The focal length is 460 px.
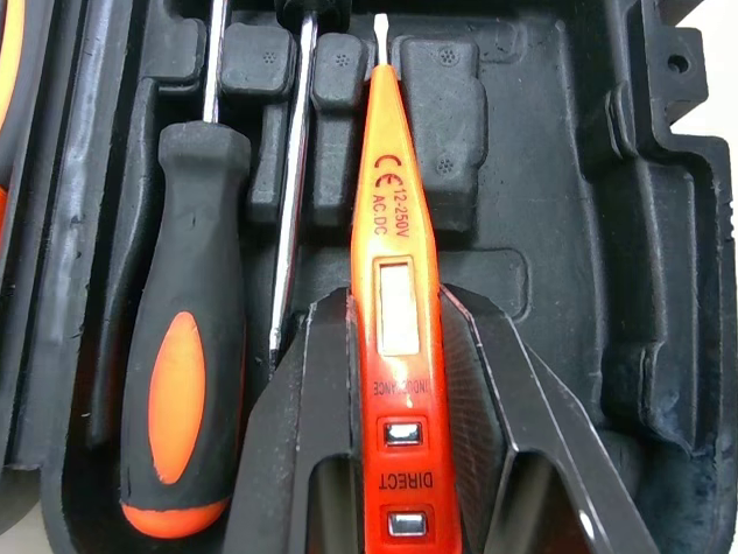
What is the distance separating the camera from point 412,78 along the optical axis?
11.1 centimetres

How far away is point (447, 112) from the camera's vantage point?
4.32 inches

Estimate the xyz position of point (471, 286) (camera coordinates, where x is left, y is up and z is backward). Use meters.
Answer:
(-0.027, -0.003, -0.124)

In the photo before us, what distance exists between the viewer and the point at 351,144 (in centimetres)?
11.3

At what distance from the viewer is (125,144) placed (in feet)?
0.358

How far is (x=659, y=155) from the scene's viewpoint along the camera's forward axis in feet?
0.343

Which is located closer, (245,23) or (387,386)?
(387,386)

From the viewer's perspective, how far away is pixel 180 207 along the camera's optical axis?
0.105m

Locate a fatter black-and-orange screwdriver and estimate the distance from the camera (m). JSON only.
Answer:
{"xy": [183, 381], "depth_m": 0.093}

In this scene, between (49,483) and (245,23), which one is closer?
(49,483)

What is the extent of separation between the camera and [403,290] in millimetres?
90

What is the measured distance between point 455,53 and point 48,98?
9.5 cm

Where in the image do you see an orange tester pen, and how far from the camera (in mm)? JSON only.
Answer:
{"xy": [388, 208], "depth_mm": 99}

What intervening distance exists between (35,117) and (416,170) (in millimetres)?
86

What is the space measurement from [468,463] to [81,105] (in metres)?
0.112

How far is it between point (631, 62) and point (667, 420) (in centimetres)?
8.3

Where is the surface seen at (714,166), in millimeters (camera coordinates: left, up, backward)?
(-76, 24, -101)

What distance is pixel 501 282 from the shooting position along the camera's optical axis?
12.4 cm
